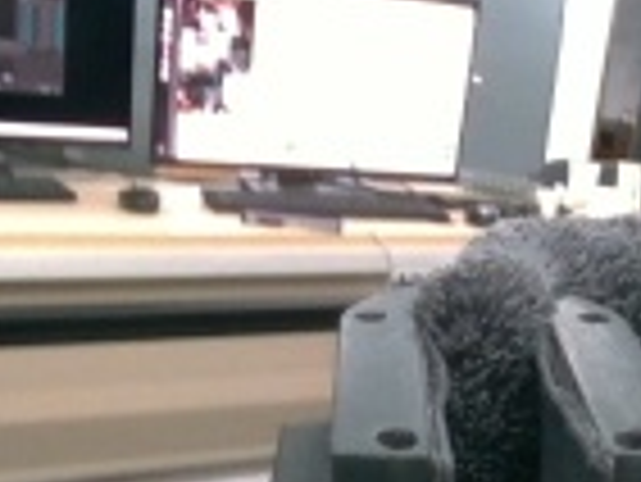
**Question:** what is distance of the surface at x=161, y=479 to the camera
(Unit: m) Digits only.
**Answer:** 1.553

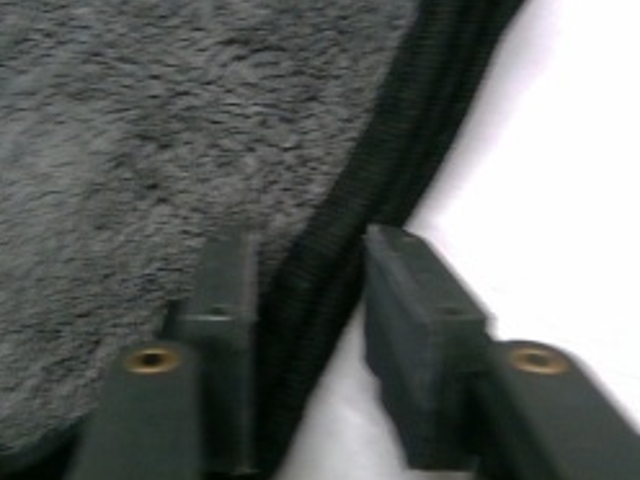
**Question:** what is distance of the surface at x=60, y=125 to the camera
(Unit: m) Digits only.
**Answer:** 0.132

